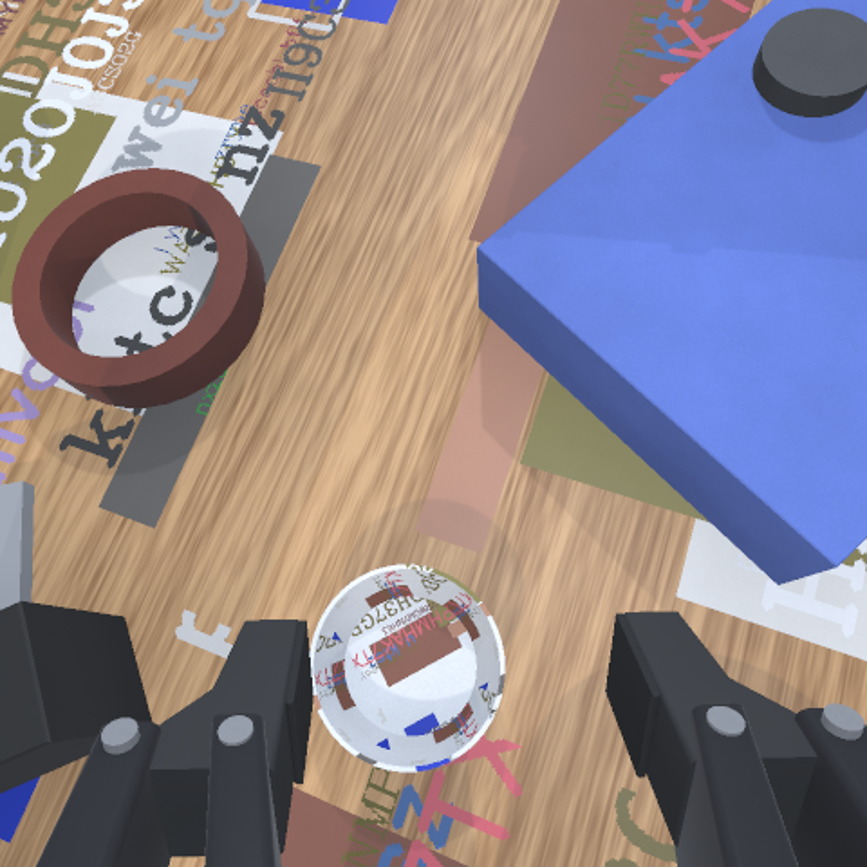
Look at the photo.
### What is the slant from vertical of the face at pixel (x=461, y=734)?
Approximately 31 deg

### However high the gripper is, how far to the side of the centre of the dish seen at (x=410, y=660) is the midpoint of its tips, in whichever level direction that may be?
Approximately 0.9 inches

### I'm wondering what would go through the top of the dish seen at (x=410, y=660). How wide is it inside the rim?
Approximately 2.4 inches

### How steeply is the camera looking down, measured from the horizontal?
Approximately 71 deg

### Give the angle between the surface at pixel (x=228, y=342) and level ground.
Approximately 90 deg

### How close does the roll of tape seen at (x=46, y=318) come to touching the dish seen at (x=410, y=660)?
Approximately 4.2 inches

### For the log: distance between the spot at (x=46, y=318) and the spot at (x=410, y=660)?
Approximately 7.7 inches

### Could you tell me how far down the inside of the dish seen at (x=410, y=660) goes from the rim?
Approximately 0.5 inches

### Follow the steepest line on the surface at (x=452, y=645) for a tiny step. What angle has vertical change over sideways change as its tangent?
Approximately 0 deg

